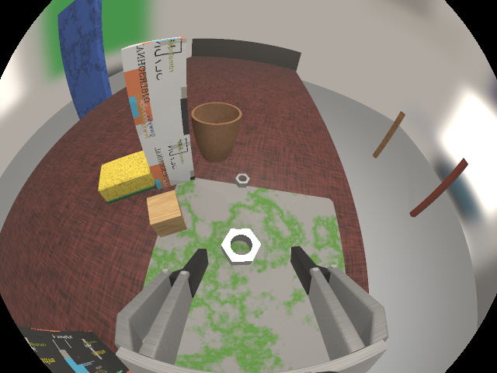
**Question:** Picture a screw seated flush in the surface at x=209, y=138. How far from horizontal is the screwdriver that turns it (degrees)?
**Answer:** 5

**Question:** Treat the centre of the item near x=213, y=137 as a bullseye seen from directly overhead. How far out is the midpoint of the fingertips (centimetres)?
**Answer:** 19.6

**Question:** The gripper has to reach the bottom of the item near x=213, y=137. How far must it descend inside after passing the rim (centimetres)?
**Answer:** 7.6

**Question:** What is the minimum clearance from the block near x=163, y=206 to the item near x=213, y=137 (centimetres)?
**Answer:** 8.5

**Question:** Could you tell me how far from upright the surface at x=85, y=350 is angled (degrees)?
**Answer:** 0

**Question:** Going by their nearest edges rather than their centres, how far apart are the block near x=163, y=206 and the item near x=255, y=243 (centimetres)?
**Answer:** 5.1

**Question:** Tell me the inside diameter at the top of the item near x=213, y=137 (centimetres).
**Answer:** 6.9

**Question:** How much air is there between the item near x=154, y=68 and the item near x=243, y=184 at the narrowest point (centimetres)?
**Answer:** 6.2

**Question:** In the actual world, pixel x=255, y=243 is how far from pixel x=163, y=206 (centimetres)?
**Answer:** 11.2

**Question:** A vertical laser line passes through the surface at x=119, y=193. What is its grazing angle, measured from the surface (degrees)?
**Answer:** 1

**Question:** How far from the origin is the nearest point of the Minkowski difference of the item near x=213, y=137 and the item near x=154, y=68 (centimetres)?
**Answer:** 1.2

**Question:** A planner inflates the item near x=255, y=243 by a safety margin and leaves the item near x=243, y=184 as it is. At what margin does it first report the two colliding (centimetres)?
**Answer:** 7.7

